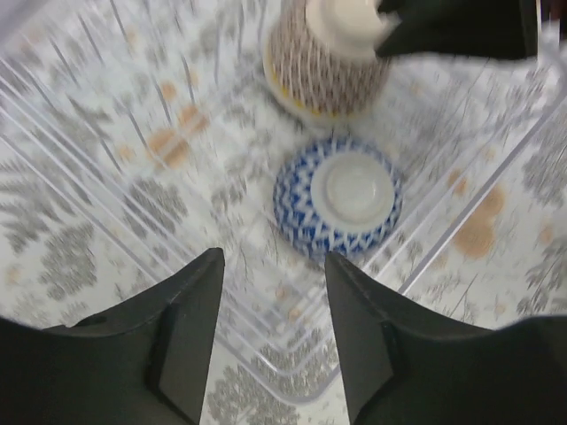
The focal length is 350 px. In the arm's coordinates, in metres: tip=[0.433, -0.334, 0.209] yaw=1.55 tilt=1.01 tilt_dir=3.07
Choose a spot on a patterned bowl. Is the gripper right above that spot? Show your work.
Patterned bowl: at (337, 192)
Going straight down, the gripper lands at: (261, 260)
Error right in the picture ~ 0.056 m
Error up in the picture ~ 0.052 m
Picture right, in the arm's axes = (cos(yaw), sin(yaw)) = (cos(1.55), sin(1.55)) = (0.021, 1.000)
Picture up, in the arm's axes = (-sin(yaw), cos(yaw)) = (-1.000, 0.021)
Move = error right * picture right + error up * picture up = 0.056 * (0.021, 1.000) + 0.052 * (-1.000, 0.021) = (-0.051, 0.057) m
Goal = tip + move = (0.433, -0.334) + (-0.051, 0.057) = (0.382, -0.277) m
Length of the move = sqrt((-0.051)**2 + 0.057**2) = 0.076 m
Lined up (within 0.02 m)? 0.076 >= 0.02, so no
